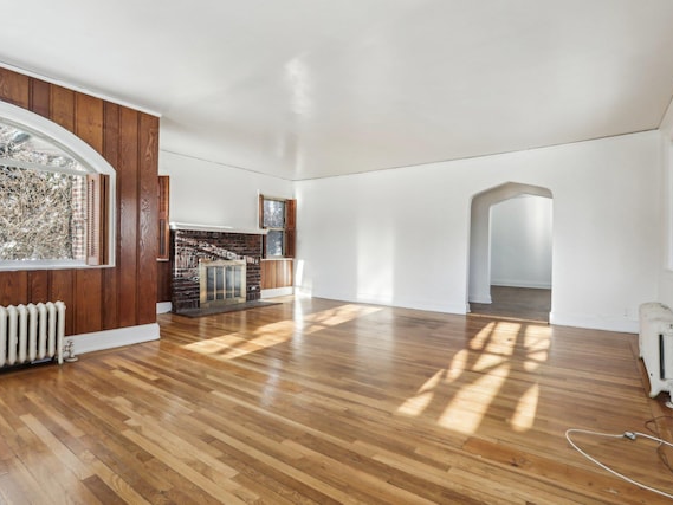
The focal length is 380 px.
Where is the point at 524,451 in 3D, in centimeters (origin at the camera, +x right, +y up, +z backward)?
(105, -111, -208)

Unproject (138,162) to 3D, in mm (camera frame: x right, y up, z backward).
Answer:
(-2293, 1047, -4470)

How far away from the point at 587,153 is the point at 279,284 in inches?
248

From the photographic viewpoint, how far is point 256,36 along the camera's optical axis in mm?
2944

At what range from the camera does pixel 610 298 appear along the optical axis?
17.0ft

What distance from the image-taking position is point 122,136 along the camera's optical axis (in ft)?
14.2

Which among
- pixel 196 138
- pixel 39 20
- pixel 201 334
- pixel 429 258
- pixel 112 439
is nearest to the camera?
pixel 112 439

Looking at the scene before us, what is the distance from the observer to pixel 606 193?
522cm

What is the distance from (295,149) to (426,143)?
212 centimetres

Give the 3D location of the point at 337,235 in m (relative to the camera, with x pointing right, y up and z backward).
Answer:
(0.03, 0.36, -8.23)

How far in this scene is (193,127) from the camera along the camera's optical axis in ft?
17.2

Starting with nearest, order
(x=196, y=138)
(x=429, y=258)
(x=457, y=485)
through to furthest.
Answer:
(x=457, y=485) → (x=196, y=138) → (x=429, y=258)

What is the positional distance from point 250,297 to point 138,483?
19.3ft

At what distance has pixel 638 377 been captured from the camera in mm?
3285

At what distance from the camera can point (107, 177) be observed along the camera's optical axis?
4116 millimetres

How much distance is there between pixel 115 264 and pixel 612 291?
6383 mm

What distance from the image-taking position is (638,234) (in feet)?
16.3

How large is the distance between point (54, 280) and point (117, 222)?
0.83 metres

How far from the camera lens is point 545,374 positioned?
11.1ft

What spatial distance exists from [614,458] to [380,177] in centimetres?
620

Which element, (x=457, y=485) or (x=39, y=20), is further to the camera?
(x=39, y=20)

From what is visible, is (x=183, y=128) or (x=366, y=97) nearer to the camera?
(x=366, y=97)

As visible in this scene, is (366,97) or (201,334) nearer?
(366,97)
